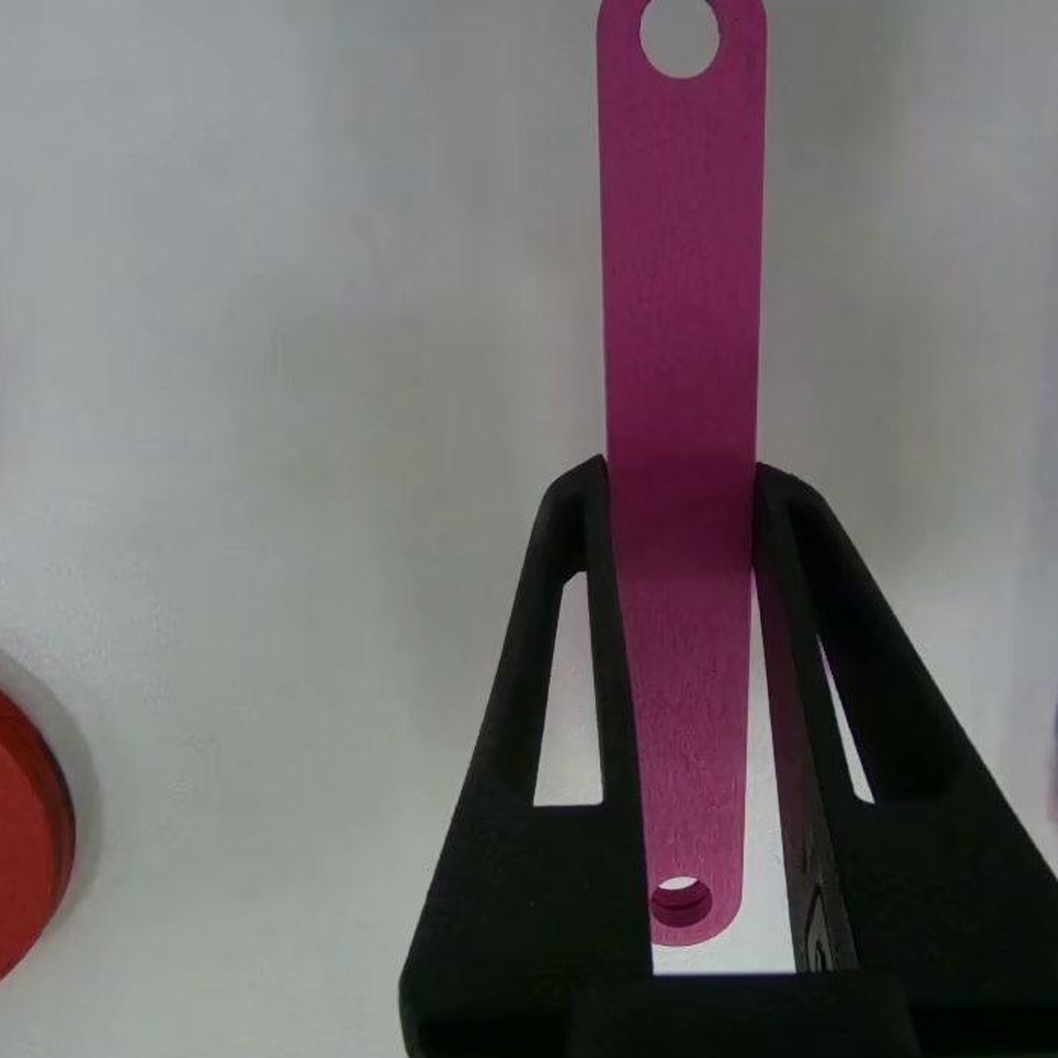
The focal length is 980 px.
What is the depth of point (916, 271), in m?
0.15
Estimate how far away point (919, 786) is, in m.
0.09
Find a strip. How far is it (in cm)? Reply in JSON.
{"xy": [679, 228], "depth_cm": 10.7}
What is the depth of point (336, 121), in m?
0.14
